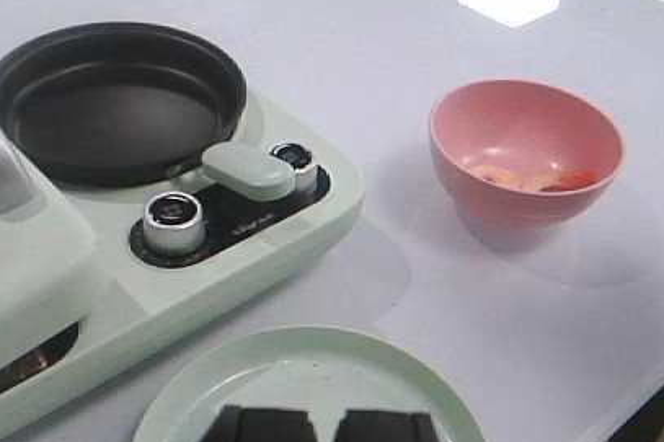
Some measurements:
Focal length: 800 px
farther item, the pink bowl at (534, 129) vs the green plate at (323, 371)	pink bowl
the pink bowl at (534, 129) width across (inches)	5
